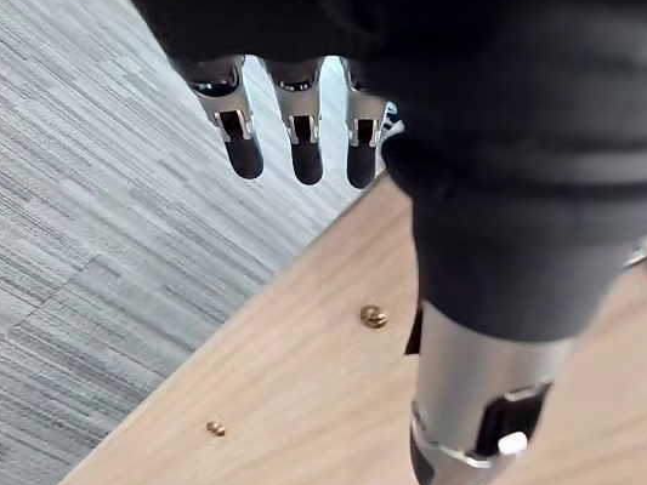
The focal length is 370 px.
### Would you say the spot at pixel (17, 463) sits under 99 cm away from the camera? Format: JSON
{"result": true}

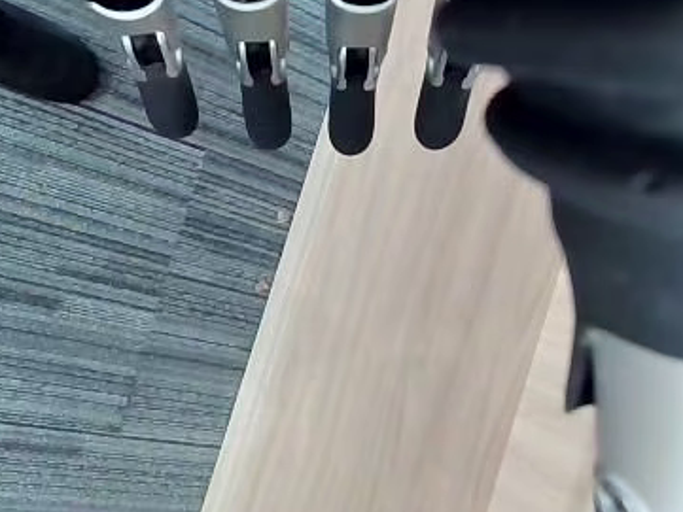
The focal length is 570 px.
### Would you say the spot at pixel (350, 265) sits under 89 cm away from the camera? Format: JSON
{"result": true}

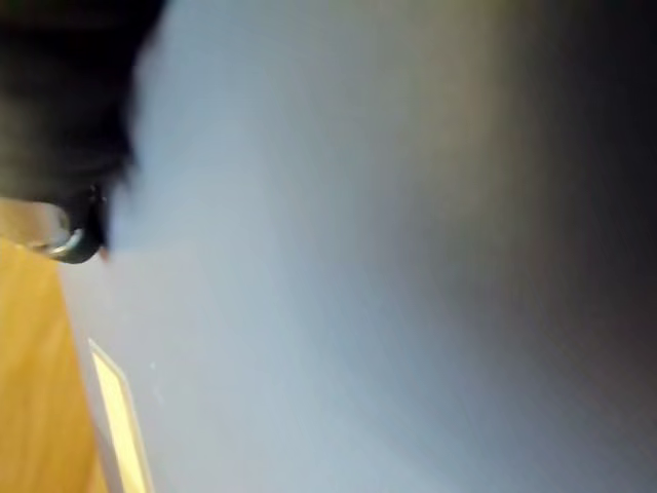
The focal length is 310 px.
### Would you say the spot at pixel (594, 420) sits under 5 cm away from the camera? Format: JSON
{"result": false}

